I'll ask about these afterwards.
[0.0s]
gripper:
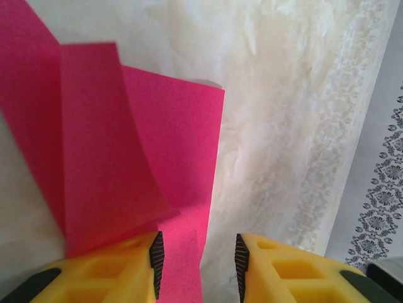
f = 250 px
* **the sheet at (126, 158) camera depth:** 7 cm
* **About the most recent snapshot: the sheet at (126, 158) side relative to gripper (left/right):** left
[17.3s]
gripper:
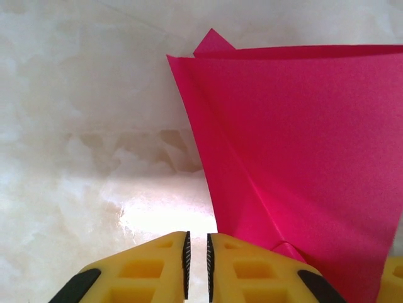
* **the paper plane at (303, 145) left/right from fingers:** right: 5 cm
